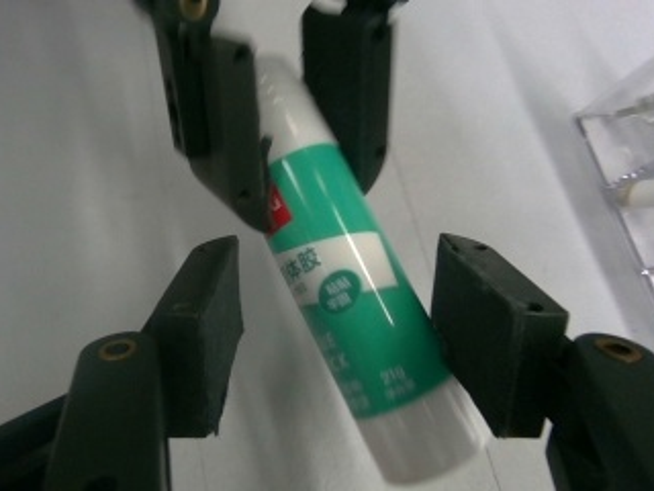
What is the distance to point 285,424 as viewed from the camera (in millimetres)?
135

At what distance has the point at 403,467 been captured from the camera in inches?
3.52

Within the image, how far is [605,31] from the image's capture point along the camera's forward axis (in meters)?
0.27

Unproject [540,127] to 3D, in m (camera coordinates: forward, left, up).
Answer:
(0.220, -0.102, 0.057)

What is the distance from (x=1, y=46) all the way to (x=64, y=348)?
0.360ft

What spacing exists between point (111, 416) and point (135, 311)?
0.291 ft

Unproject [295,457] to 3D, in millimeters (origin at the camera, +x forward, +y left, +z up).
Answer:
(133, 10, -64)

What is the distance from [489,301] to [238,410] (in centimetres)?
9.0

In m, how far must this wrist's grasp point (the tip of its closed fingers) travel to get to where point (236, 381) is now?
0.05

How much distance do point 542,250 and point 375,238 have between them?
0.12 meters

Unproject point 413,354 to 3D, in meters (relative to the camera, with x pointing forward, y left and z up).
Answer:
(0.085, -0.016, -0.021)

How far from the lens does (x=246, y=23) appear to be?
0.605 ft

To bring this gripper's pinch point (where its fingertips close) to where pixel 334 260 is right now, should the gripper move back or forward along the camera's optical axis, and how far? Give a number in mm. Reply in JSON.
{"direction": "back", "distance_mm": 20}

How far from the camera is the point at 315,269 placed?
93 millimetres

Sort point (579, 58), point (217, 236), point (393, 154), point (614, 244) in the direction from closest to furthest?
point (217, 236) < point (393, 154) < point (614, 244) < point (579, 58)

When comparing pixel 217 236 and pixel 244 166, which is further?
pixel 217 236

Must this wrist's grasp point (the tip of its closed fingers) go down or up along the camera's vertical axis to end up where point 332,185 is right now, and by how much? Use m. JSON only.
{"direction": "up", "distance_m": 0.019}

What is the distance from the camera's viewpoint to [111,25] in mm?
163

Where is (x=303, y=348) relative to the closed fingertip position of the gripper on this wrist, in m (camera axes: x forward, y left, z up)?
(0.032, 0.009, -0.027)

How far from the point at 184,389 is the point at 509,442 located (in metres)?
0.13

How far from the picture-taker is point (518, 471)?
154mm

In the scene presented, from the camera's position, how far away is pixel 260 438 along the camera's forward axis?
131 mm

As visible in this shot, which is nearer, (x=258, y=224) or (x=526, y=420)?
(x=526, y=420)

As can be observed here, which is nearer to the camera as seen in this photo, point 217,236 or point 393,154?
point 217,236

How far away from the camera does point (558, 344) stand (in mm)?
66

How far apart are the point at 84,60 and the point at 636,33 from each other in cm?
30.4

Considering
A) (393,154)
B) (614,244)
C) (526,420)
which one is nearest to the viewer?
(526,420)
